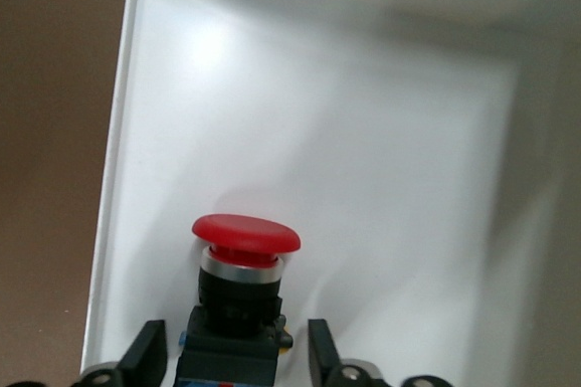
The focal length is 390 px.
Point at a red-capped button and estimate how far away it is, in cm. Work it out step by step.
Pixel: (249, 241)
Endpoints: (194, 232), (297, 249)
Span in the image = √((297 − 194)² + (249 − 232)²) = 104 px
Actual span ≈ 3.8 cm
Distance = focal length × actual span / span in the image = 390 × 3.8 / 104 = 14.2 cm
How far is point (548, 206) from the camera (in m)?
0.182
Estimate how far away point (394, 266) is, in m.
0.177
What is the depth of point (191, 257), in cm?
16.9
